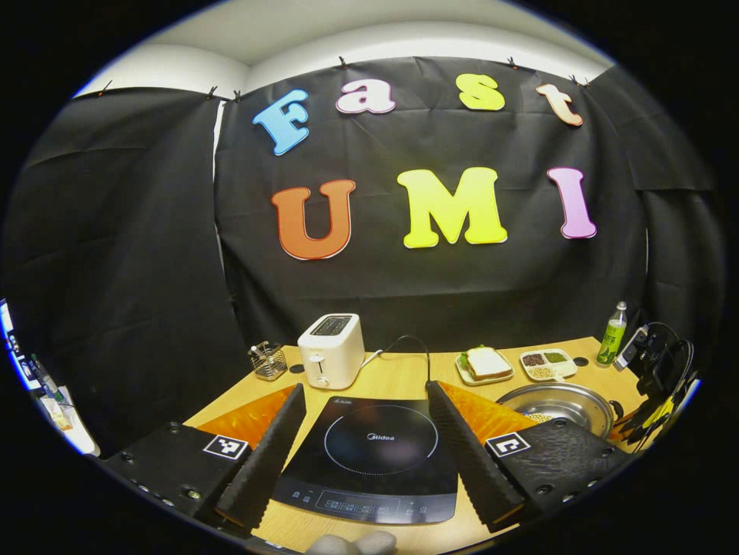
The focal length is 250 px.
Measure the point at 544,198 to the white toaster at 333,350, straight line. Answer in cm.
80.7 centimetres.
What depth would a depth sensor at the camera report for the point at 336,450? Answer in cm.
29.1 centimetres.
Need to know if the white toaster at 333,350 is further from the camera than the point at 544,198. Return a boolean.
False
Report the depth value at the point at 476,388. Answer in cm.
48.4 centimetres.
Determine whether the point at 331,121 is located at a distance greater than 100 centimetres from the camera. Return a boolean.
False
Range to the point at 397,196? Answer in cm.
71.2 centimetres.
